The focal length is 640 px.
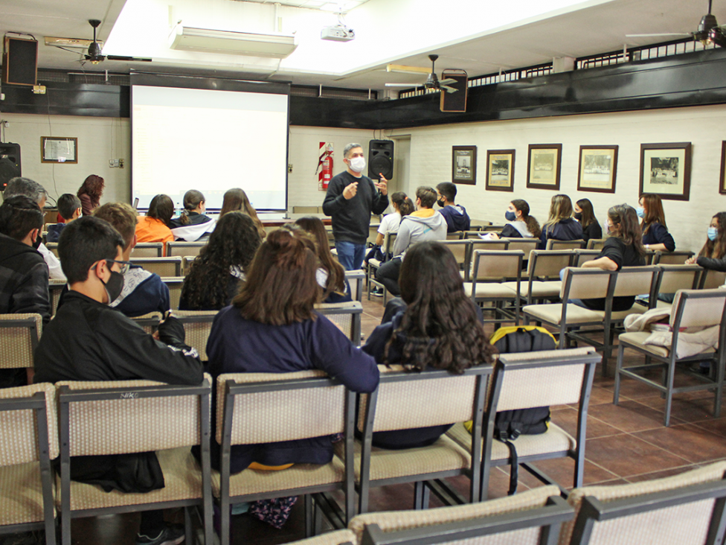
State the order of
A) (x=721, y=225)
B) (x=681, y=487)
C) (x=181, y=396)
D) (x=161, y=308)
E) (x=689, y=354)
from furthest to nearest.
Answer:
1. (x=721, y=225)
2. (x=689, y=354)
3. (x=161, y=308)
4. (x=181, y=396)
5. (x=681, y=487)

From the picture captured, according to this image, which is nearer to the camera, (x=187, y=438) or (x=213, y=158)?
(x=187, y=438)

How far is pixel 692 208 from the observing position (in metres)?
6.86

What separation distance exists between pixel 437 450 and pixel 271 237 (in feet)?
3.12

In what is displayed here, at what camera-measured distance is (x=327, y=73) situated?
10530 mm

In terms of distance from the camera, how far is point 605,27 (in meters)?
6.60

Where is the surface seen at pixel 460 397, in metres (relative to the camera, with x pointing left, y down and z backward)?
(-0.32, 0.42, -2.11)

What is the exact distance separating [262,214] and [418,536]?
10325 mm

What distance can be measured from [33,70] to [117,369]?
7.08 metres

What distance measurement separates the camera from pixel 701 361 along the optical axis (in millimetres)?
4547

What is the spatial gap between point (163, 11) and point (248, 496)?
914cm

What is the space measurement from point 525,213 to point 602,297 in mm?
2668

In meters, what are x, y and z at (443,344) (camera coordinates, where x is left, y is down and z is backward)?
(-0.26, 0.23, -2.05)

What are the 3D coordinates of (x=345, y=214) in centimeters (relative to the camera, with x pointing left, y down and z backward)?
(16, -53, -579)

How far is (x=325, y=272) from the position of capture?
10.3ft

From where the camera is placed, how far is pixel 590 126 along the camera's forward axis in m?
8.21

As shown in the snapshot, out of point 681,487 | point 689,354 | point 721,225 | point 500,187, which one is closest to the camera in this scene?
point 681,487

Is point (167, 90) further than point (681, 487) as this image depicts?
Yes

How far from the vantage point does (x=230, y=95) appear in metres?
10.7

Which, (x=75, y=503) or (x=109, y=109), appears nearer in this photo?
(x=75, y=503)

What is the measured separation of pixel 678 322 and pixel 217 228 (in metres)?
2.57

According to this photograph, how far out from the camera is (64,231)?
1978mm

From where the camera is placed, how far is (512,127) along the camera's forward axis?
31.7 feet
